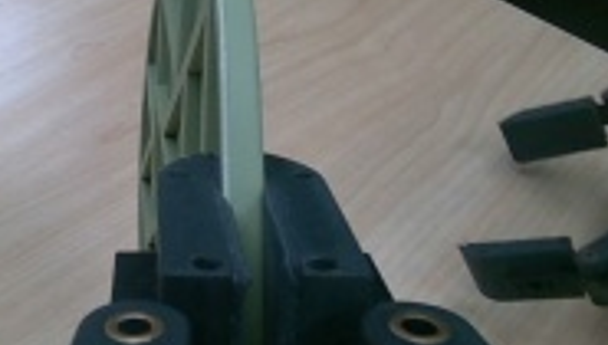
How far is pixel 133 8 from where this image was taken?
395mm

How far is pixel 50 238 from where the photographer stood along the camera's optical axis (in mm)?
275

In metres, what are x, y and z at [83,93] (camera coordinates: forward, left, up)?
(0.338, 0.108, 0.039)

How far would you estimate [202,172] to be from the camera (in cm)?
10.9

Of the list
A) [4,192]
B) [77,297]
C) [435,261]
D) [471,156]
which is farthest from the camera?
[471,156]

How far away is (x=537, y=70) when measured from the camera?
432 mm

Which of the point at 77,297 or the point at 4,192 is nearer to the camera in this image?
the point at 77,297

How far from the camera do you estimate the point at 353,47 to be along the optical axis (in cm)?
41.1

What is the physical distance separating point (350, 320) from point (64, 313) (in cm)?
19.9

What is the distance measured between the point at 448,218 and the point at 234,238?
0.845 feet

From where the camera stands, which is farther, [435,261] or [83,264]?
[435,261]

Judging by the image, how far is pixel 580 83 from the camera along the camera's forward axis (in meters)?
0.43

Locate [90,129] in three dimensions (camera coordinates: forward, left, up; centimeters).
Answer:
(32.1, 10.0, 2.0)

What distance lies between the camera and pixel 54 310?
25.3 centimetres

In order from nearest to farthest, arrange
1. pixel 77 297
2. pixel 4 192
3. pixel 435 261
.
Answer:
pixel 77 297, pixel 4 192, pixel 435 261

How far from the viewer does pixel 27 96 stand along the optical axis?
32.8cm

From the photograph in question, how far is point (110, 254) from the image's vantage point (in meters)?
0.28

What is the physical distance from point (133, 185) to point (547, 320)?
0.18m

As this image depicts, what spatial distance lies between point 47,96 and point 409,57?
0.20 m

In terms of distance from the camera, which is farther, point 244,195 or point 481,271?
point 481,271

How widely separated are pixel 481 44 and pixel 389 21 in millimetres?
54

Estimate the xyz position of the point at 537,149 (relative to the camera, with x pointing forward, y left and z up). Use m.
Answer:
(0.356, -0.104, 0.011)

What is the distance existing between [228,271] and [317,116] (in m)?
0.29
